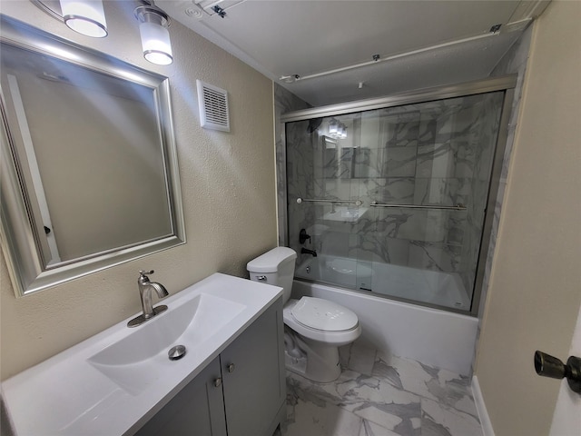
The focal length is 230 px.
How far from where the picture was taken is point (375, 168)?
2.27 meters

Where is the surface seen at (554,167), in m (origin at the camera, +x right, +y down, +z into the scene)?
(0.94, -0.18, 0.82)

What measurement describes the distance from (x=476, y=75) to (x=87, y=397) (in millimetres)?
2715

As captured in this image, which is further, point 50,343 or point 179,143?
point 179,143

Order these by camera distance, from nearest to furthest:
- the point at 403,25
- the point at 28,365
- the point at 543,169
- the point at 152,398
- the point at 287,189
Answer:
the point at 152,398 < the point at 28,365 < the point at 543,169 < the point at 403,25 < the point at 287,189

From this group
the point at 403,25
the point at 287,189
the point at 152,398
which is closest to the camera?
the point at 152,398

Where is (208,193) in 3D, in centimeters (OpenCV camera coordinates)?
(-47, -14, 132)

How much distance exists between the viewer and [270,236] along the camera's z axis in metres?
1.93

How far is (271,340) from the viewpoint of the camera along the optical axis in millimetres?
1120

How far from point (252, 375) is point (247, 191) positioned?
108cm

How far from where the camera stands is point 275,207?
1.96 metres

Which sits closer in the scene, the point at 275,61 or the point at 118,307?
the point at 118,307

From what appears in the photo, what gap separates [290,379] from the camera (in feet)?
5.33

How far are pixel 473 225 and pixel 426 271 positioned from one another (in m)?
0.71

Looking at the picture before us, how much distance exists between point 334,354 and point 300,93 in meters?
2.09

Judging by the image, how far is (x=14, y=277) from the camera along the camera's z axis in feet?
2.25

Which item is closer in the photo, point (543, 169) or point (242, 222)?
point (543, 169)

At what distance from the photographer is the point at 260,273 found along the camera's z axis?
1531 mm

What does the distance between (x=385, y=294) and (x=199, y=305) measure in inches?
56.7

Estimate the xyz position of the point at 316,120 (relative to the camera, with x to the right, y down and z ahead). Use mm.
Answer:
(221, -833, 1978)

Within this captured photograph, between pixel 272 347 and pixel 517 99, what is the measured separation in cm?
179

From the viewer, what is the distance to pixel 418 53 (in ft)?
4.52

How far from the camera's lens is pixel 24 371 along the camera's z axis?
0.71 meters
